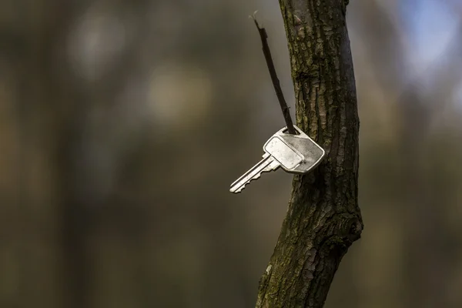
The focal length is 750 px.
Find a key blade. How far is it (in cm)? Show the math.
Pixel: (255, 172)
Endpoints: (229, 191), (274, 159)
Size in the image = √((274 - 229)² + (191 - 159)²) = 55 px
True size ≈ 3.0 cm
Depth = focal length · true size / size in the image = 750 · 3.0 / 55 = 40.9 cm
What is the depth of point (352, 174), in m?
0.425
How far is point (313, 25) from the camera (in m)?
0.416
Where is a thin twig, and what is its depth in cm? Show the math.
Pixel: (275, 77)
Endpoints: (255, 12), (292, 134)
Size in the image = √((292 - 255)² + (134 - 12)²) = 127 px
True size ≈ 6.5 cm
Depth = focal length · true size / size in the image = 750 · 6.5 / 127 = 38.4 cm
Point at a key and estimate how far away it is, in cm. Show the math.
Pixel: (283, 157)
Endpoints: (231, 184), (315, 142)
Size in the image = √((315 - 231)² + (184 - 142)²) = 94 px
True size ≈ 5.0 cm
Depth = focal length · true size / size in the image = 750 · 5.0 / 94 = 39.9 cm
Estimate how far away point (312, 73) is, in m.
0.419
